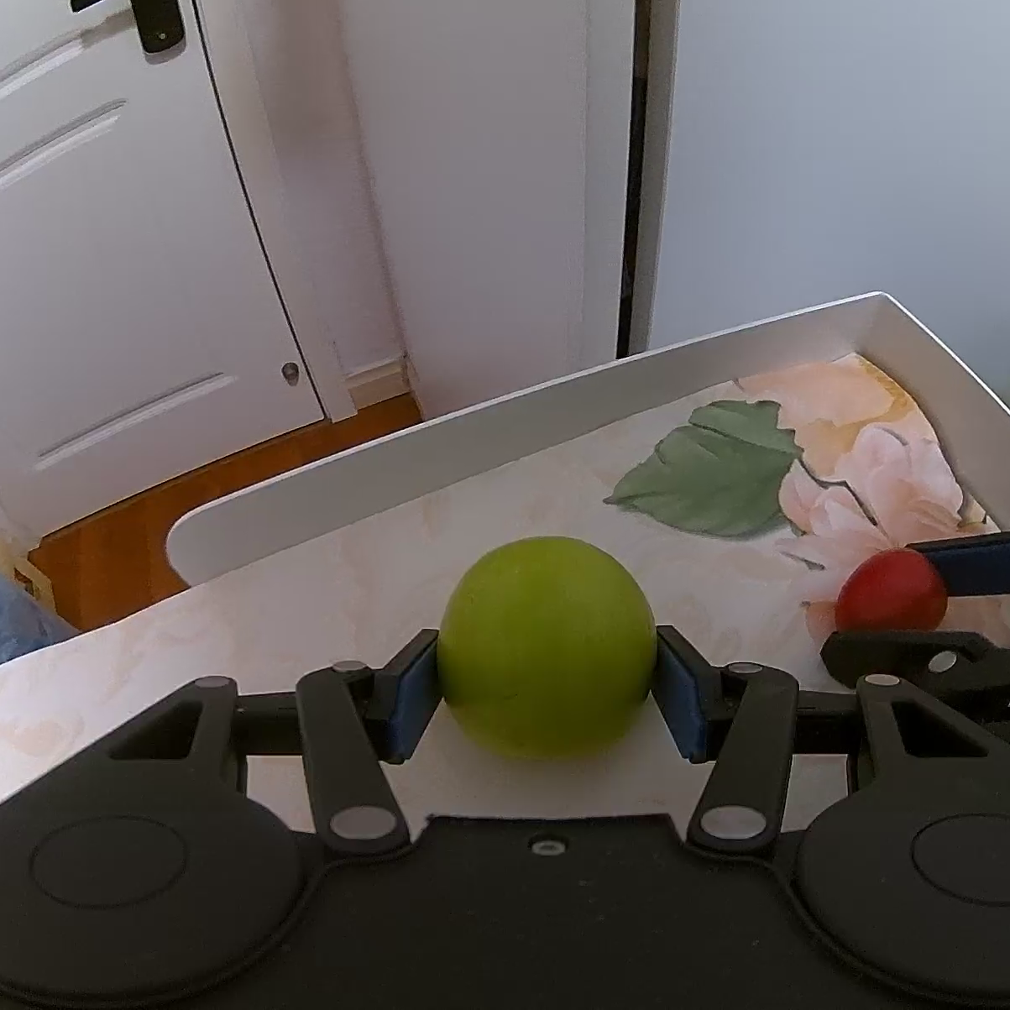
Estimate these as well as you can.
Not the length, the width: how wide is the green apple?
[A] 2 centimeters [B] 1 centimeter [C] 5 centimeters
C
